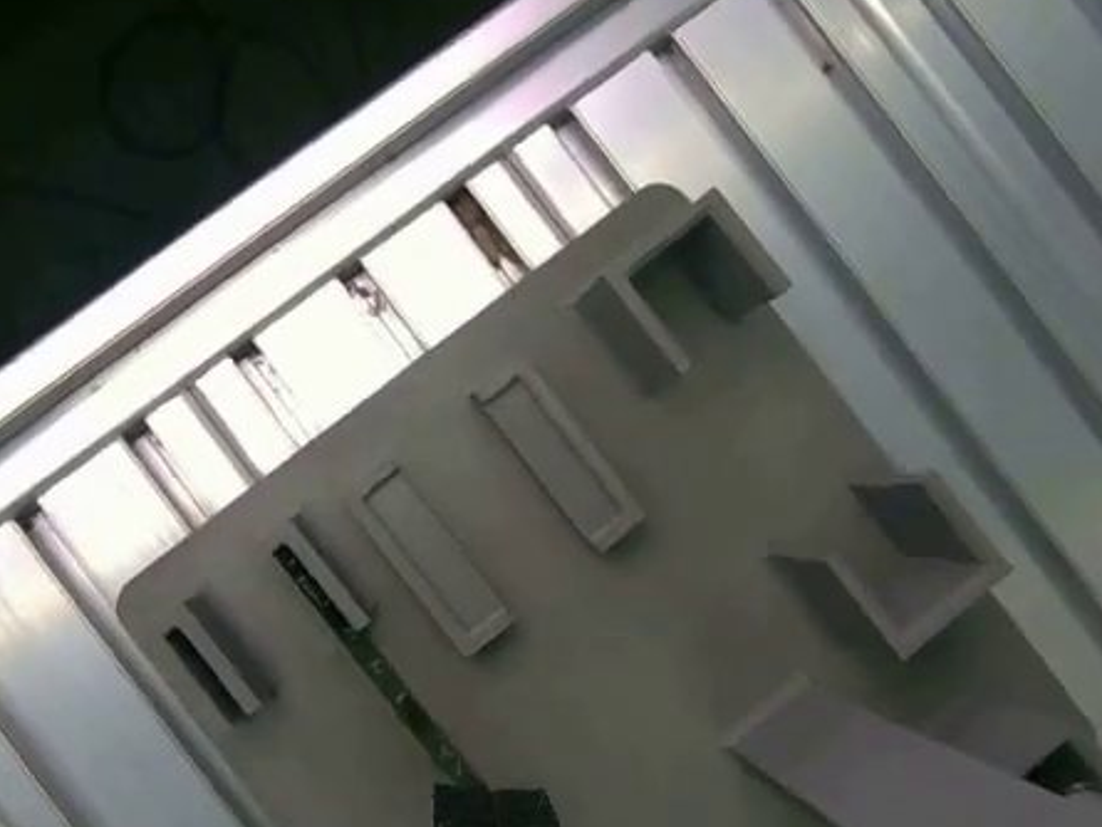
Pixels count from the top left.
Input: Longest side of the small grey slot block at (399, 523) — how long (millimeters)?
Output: 55
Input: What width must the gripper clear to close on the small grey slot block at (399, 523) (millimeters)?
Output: 18
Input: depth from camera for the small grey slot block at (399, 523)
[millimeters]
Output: 275
